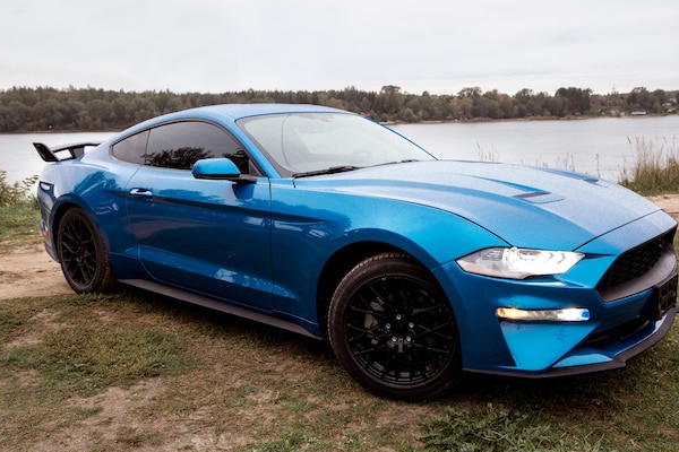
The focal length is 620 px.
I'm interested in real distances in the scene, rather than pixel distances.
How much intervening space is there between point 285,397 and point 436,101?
1166cm

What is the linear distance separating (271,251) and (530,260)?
4.71 ft

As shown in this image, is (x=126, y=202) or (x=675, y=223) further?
(x=126, y=202)

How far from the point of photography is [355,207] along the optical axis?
3062 millimetres

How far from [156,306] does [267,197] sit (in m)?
1.78

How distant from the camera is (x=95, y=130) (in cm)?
1209

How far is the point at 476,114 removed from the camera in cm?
2333

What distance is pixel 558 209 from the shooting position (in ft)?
9.35

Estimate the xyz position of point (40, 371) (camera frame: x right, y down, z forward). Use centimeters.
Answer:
(-168, 81, 351)

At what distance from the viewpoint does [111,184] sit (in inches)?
176

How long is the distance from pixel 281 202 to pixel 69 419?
146cm

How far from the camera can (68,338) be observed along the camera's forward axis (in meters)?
3.97

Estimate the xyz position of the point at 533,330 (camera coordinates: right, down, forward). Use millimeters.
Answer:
(800, 431, 2565)

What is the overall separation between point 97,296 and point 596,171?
574 inches

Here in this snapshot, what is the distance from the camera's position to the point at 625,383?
10.1 ft

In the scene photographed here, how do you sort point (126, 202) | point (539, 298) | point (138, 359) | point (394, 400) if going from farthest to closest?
point (126, 202)
point (138, 359)
point (394, 400)
point (539, 298)

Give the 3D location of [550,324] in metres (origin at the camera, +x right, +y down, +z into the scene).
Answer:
(0.86, 0.41, 2.55)

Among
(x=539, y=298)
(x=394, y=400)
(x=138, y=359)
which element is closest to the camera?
(x=539, y=298)

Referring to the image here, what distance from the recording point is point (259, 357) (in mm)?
3659

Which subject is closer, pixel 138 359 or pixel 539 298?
pixel 539 298

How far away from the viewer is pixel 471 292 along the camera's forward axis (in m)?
2.65

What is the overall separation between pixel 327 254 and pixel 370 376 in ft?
2.09

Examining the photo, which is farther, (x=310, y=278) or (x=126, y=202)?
(x=126, y=202)
